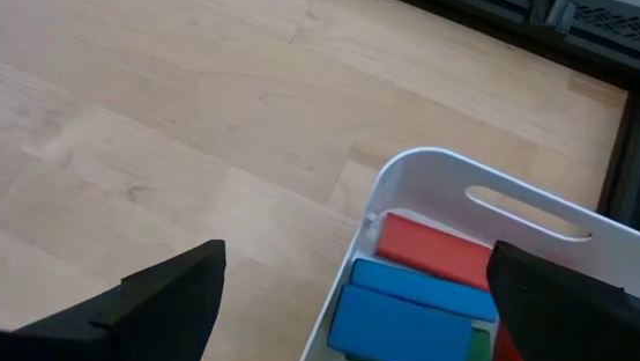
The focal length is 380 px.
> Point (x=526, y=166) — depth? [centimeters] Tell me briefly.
Point (x=526, y=166) lies at roughly 23.5 centimeters from the camera.
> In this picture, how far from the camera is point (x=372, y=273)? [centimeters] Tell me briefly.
The image puts point (x=372, y=273) at a depth of 19.1 centimeters.
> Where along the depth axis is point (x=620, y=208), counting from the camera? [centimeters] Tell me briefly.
The camera sees point (x=620, y=208) at a depth of 21.2 centimeters.
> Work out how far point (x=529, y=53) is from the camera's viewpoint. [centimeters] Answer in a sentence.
Relative to the camera, point (x=529, y=53) sits at a depth of 25.6 centimeters.
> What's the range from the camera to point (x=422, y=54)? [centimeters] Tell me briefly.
Along the camera's viewing axis, point (x=422, y=54) is 25.6 centimeters out.
